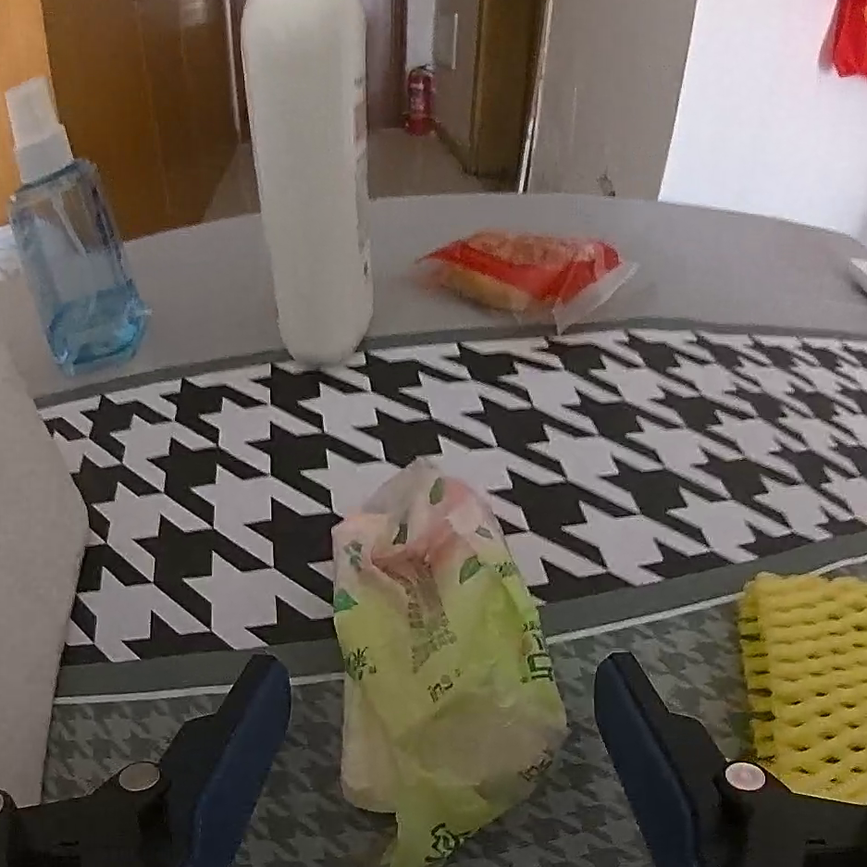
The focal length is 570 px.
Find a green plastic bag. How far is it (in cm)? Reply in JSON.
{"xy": [453, 711], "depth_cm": 9.6}
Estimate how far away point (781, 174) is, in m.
1.013
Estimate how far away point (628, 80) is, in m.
1.012
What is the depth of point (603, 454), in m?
0.182
